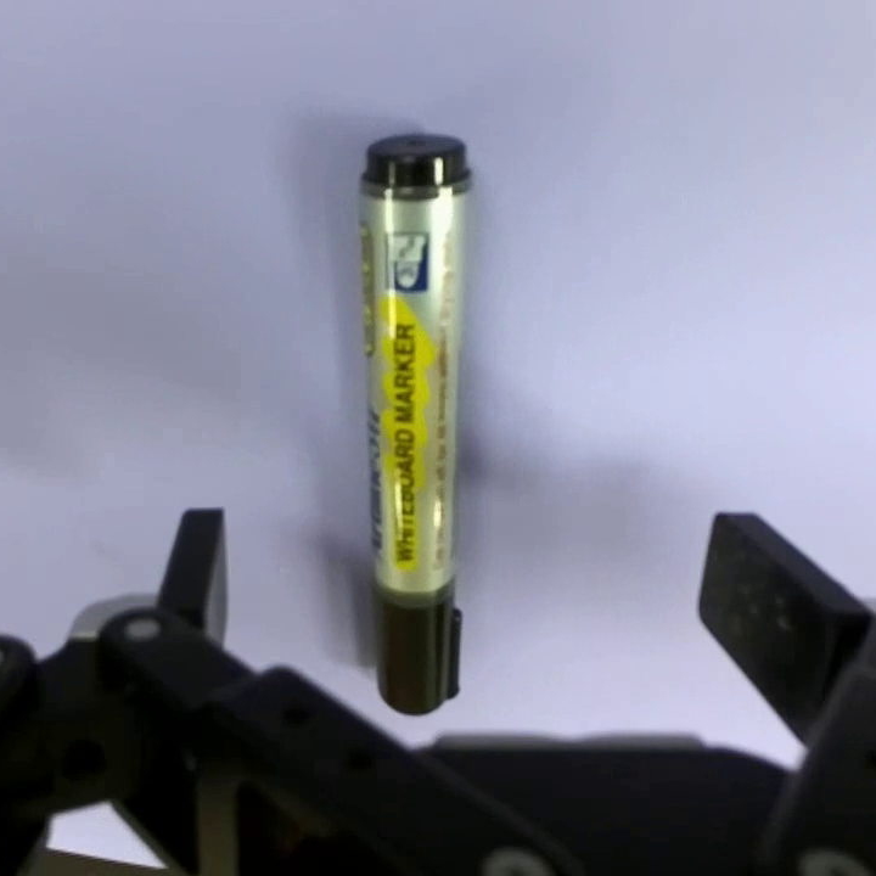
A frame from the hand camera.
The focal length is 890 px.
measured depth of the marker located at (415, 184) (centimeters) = 15
